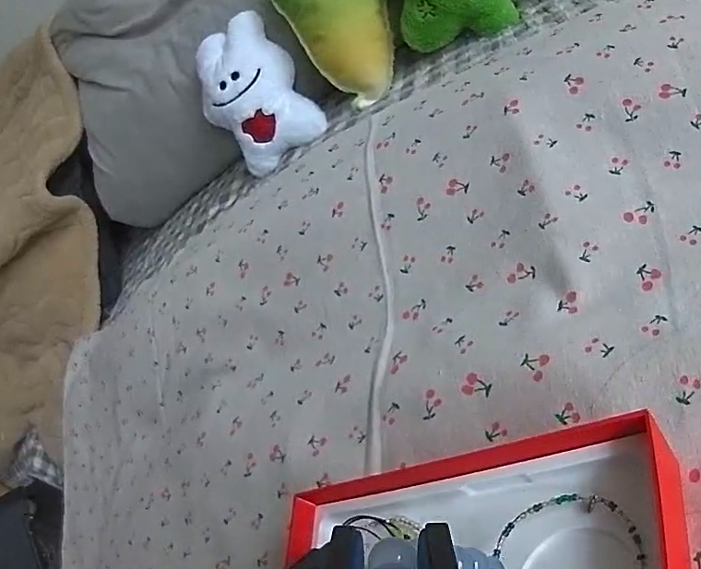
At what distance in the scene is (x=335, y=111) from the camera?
2.031ft

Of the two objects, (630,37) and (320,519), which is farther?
(630,37)

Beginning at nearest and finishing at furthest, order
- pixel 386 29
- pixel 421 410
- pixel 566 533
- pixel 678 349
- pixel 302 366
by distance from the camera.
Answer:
pixel 566 533 < pixel 678 349 < pixel 421 410 < pixel 302 366 < pixel 386 29

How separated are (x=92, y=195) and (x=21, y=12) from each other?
48.8cm

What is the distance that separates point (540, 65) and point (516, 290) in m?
0.173

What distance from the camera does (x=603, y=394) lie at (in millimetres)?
236

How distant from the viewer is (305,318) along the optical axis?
17.12 inches

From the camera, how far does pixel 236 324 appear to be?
48.7 centimetres

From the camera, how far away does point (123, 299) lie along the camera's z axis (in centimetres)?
87.8

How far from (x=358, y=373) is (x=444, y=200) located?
130 mm

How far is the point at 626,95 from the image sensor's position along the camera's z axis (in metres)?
0.311

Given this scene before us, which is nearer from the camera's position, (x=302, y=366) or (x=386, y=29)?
(x=302, y=366)

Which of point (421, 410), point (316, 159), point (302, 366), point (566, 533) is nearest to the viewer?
point (566, 533)

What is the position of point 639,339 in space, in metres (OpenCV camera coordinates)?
(0.134, 0.022, 0.240)

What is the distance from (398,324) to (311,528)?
15.2 cm

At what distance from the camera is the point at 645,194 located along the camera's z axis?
0.286 m

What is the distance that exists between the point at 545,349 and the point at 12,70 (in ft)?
3.842

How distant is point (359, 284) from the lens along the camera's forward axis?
16.22 inches

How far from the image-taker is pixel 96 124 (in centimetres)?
79.1

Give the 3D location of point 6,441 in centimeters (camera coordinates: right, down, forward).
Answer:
(-67.0, 26.6, 92.4)

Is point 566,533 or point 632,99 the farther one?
point 632,99

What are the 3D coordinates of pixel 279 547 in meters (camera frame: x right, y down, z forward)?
(-0.046, 0.161, 0.324)

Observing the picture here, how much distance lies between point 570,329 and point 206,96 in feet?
1.705
